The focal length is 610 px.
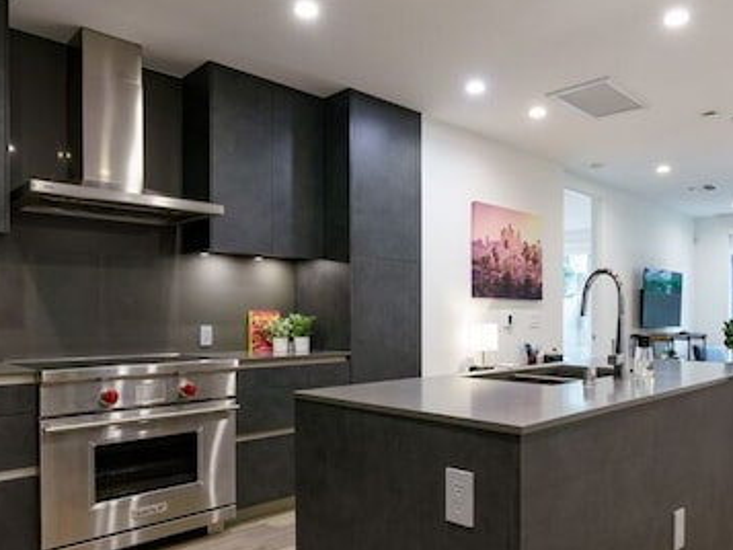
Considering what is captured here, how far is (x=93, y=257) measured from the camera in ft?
11.7

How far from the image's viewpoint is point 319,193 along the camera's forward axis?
4314 millimetres

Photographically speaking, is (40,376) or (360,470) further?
(40,376)

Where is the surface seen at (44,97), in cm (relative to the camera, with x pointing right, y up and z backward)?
(-177, 96, -345)

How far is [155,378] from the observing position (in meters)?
3.06

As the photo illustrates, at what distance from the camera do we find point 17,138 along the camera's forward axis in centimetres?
335

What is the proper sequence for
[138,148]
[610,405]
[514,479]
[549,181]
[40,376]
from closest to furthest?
[514,479], [610,405], [40,376], [138,148], [549,181]

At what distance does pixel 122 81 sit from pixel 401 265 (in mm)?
2128

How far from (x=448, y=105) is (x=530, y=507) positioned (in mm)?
3666

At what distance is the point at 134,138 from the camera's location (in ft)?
11.4

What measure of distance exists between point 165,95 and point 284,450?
2.35 m

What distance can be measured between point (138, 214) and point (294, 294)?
128 centimetres

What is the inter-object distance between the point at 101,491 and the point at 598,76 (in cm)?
375

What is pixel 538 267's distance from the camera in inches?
228

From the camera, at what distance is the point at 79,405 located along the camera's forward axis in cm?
282

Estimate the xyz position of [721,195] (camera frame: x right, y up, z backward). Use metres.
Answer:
(4.57, 1.00, -7.74)

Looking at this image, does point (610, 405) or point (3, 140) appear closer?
point (610, 405)

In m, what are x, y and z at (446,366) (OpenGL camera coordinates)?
(0.66, -0.76, -4.89)

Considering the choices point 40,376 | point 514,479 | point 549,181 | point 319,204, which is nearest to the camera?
point 514,479

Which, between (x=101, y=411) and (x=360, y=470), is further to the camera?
(x=101, y=411)

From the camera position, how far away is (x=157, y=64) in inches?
151

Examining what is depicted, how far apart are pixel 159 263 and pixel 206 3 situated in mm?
1547

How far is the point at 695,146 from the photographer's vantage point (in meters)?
5.50
